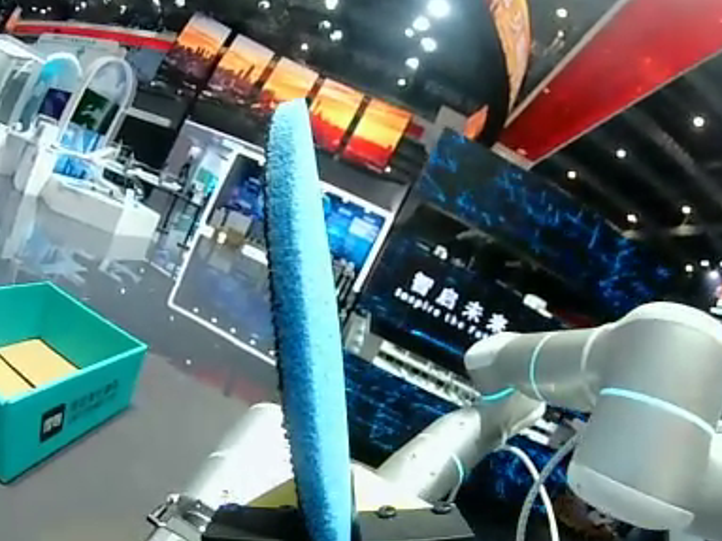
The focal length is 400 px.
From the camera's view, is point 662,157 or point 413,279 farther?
point 662,157

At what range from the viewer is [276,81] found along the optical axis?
590.2 cm

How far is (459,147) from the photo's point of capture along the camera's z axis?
7.559ft

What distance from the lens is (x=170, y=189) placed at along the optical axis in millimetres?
5507

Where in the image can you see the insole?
(302,419)

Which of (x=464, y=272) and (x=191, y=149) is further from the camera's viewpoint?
(x=191, y=149)

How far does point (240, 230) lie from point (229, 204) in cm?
46.4

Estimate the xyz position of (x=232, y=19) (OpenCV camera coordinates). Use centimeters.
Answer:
(-211.1, -434.8, 557.8)

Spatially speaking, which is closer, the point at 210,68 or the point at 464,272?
the point at 464,272

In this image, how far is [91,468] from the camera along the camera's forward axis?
0.46 meters

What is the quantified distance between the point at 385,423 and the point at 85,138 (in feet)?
17.96

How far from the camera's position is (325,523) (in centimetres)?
6.7

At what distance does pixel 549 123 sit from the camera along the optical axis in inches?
188.39

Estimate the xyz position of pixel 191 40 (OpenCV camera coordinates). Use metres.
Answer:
(-2.807, -4.016, 5.542)

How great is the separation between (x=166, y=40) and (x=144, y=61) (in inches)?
20.61

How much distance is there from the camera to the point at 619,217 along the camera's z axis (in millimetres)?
6316

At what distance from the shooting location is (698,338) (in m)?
0.21

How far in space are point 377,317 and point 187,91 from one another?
5486mm
